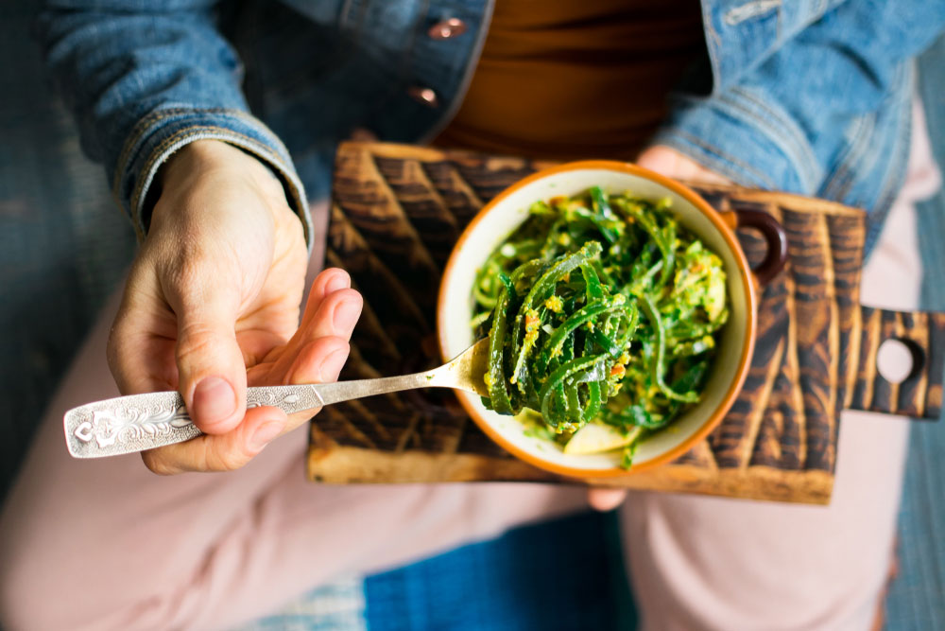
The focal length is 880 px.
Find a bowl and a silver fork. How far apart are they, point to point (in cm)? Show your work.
Bowl: pixel (689, 218), depth ≈ 39.1 cm
Silver fork: pixel (176, 422), depth ≈ 33.6 cm
Offset across the image ≈ 22.7 cm
Depth offset = 39.1 - 33.6 = 5.5 cm
Distance = sqrt(offset across the image^2 + depth offset^2) = sqrt(22.7^2 + 5.5^2) = 23.4 cm
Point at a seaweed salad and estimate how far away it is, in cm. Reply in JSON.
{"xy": [598, 321], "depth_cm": 36.1}
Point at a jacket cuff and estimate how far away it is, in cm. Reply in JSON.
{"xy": [192, 130], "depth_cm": 40.0}
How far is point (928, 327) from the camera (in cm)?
43.4
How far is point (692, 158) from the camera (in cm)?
47.1
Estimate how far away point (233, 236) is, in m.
0.36
